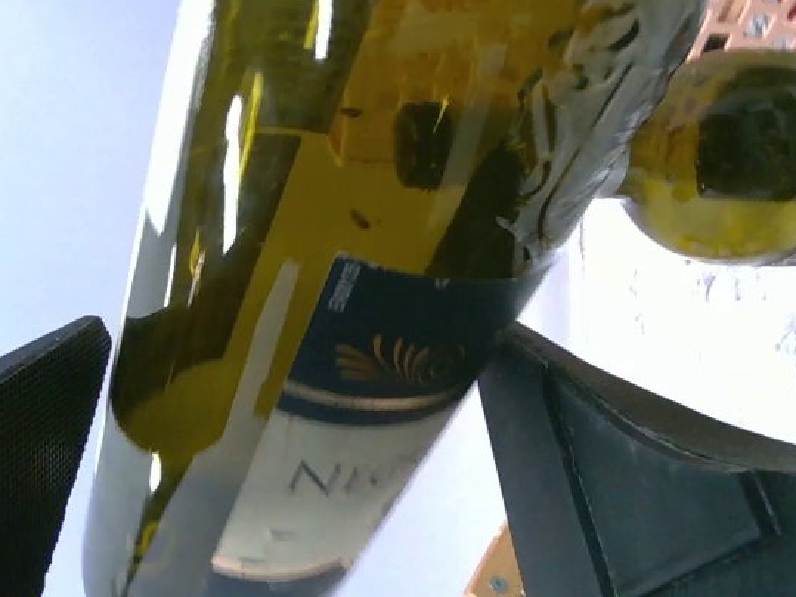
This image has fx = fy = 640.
1. How far does the arm still need to advance before the fingertips are even with the bottle at (x=781, y=169)?
2.3 in.
2. am i left of the bottle at (x=781, y=169)
Write 1 for yes and 0 for no.
1
